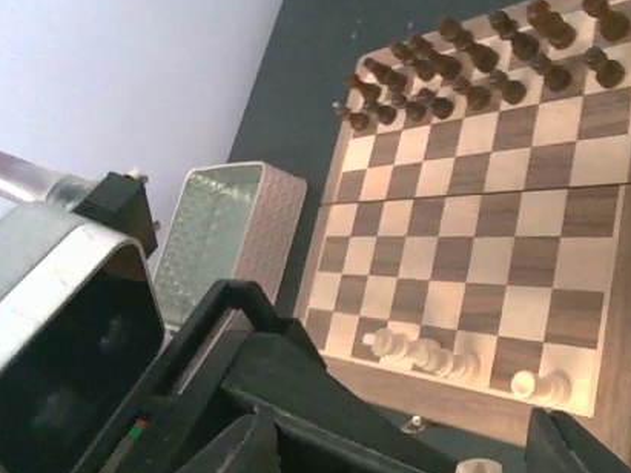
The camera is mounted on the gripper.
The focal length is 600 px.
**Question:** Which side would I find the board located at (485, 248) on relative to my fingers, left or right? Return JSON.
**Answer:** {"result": "right"}

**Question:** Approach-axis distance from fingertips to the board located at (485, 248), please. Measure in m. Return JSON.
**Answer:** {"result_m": 0.259}

